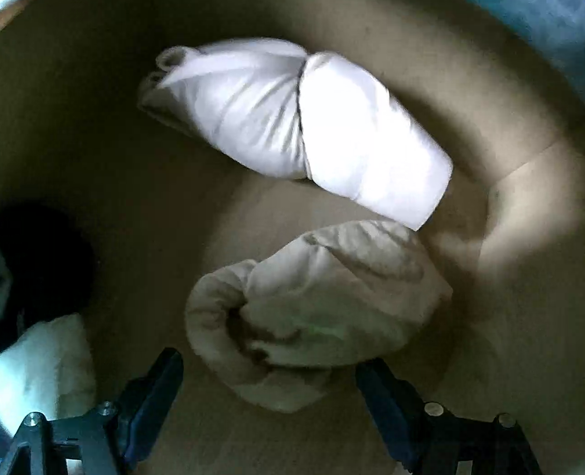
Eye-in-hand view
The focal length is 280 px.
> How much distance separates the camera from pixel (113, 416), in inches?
2.2 in.
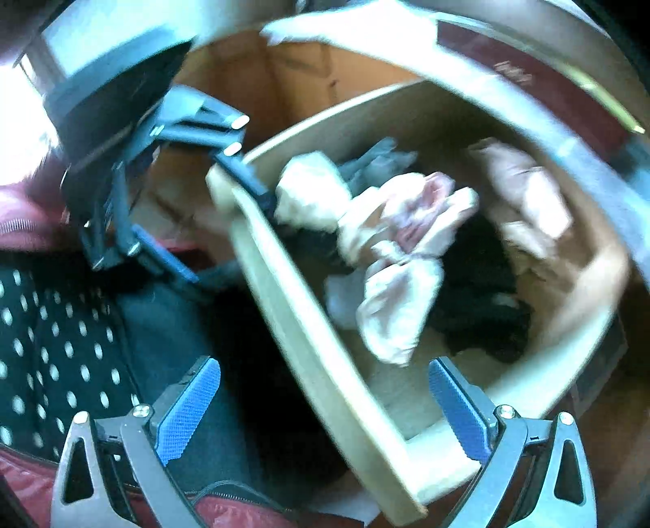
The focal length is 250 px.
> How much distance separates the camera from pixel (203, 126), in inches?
6.6 in.
